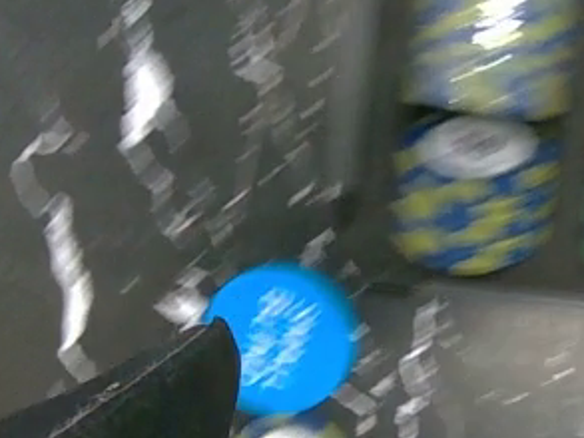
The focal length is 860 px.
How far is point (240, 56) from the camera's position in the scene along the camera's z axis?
285 millimetres

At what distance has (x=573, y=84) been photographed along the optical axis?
0.214m

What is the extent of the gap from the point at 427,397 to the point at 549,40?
5.33 inches

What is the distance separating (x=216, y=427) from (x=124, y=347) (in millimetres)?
170

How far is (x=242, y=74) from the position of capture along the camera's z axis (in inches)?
11.26

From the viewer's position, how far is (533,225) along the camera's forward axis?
21.8 centimetres

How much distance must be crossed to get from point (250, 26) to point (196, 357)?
16.7cm

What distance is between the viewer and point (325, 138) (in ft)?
0.930

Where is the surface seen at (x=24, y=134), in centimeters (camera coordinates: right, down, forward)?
(-8.2, -2.7, 30.5)

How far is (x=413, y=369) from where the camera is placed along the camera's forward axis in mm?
289

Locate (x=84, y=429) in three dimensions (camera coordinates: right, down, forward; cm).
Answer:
(-2.2, 2.4, 10.4)

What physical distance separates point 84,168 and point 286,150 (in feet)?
0.216

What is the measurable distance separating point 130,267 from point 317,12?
0.104 meters

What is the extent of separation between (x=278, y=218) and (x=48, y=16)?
0.311 feet

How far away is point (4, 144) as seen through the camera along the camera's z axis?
30.7 centimetres

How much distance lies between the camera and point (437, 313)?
284 millimetres

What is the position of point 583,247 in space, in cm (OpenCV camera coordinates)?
(7.7, 0.8, 21.9)

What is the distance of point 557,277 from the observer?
0.727 ft
